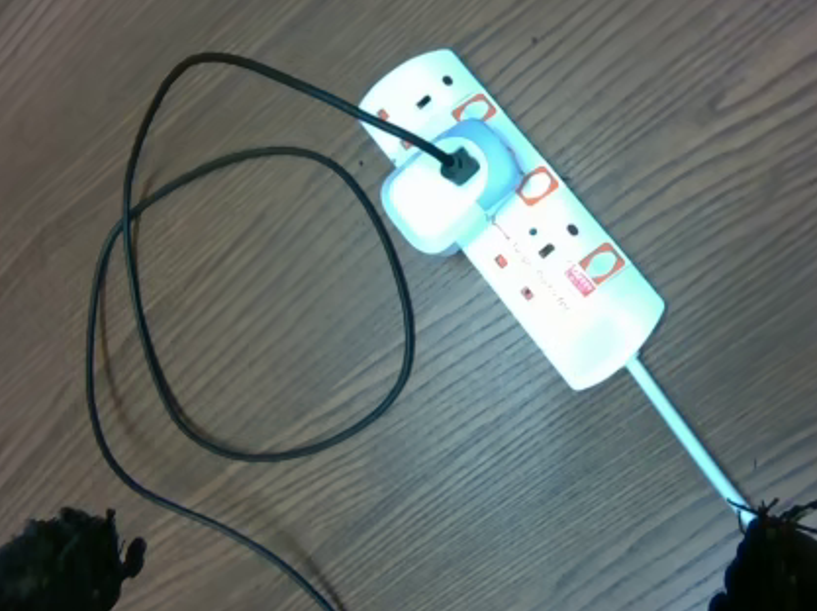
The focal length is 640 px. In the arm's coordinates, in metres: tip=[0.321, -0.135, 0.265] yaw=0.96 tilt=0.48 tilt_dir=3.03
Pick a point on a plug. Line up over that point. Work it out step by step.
Plug: pixel (443, 198)
Spot straight below the gripper: (549, 371)
Offset right in the picture ≈ -0.049 m
Offset up in the picture ≈ 0.090 m
Picture right, in the arm's axes = (cos(yaw), sin(yaw)) = (cos(0.96), sin(0.96)) = (0.574, 0.819)
Picture up, in the arm's axes = (-sin(yaw), cos(yaw)) = (-0.819, 0.574)
Move = offset right × picture right + offset up × picture up = -0.049 × (0.574, 0.819) + 0.090 × (-0.819, 0.574) = (-0.102, 0.012) m
New position = tip + move = (0.321, -0.135) + (-0.102, 0.012) = (0.219, -0.123) m
Length of the move = √((-0.102)² + 0.012²) = 0.103 m
Lined up already (within 0.02 m)? 0.103 ≥ 0.02, so no
